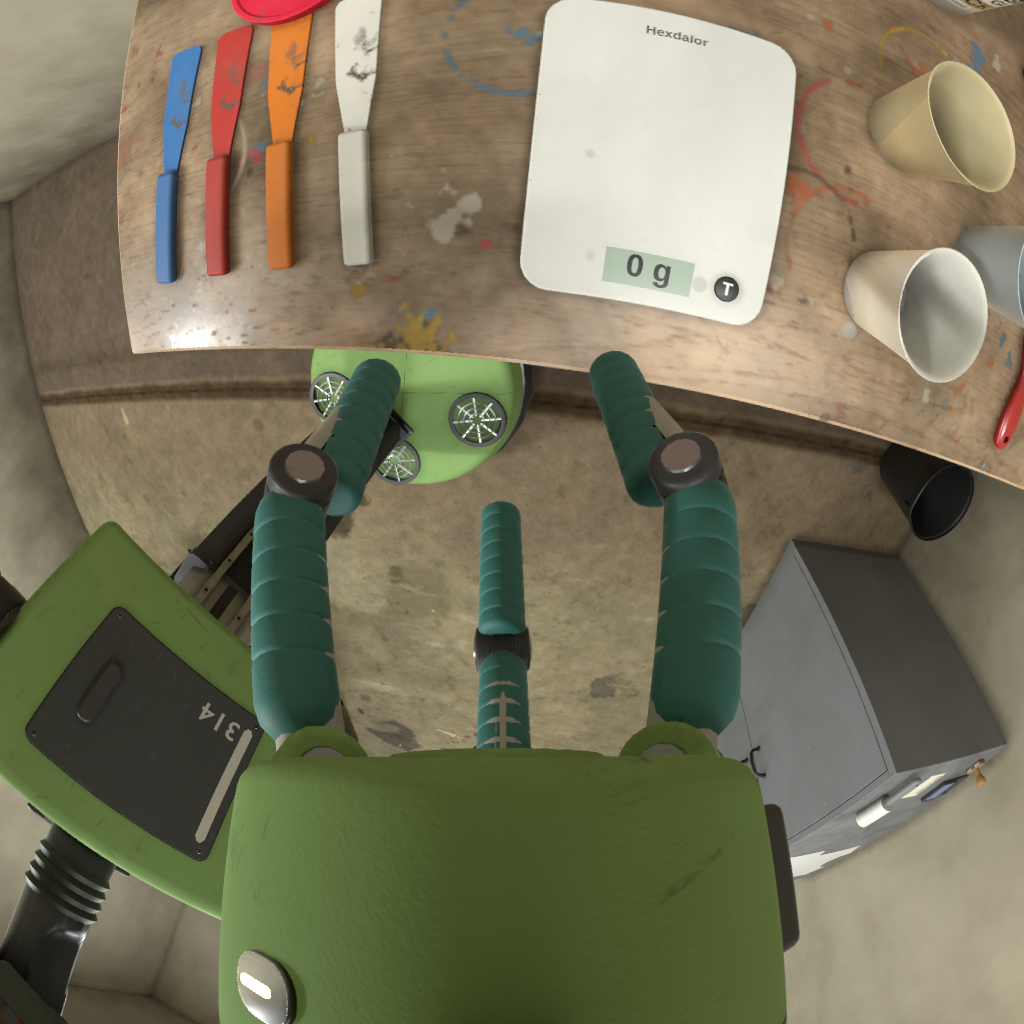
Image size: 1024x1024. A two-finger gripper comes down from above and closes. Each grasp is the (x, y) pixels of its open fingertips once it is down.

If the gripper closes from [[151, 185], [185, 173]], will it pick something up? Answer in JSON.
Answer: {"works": false, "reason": "off_balance"}

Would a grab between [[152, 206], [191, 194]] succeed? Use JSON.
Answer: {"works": true}

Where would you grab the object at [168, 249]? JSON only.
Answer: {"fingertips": [[152, 229], [188, 227]]}

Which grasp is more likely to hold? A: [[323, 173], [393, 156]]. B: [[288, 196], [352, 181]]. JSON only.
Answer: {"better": "A", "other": "finger_hits_object"}

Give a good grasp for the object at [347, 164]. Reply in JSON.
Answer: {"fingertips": [[331, 169], [384, 160]]}

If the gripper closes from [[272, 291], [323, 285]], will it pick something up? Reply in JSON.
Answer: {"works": false, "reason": "misses"}

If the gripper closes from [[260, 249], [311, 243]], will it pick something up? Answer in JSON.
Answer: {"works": true}

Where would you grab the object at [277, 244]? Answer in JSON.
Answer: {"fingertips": [[261, 205], [306, 196]]}

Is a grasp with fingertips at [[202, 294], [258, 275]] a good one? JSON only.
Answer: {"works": false, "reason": "misses"}

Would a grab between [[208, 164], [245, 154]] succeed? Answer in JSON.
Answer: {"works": false, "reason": "off_balance"}

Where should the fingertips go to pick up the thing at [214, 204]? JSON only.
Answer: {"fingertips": [[196, 220], [247, 221]]}

